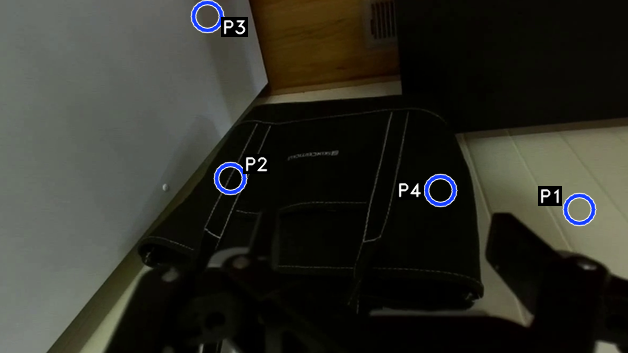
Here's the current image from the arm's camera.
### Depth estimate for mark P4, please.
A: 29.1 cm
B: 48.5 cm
B: 48.5 cm

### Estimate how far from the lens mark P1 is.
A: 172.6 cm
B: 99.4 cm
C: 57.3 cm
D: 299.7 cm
C: 57.3 cm

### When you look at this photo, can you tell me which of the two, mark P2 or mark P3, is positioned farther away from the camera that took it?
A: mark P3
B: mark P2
A: mark P3

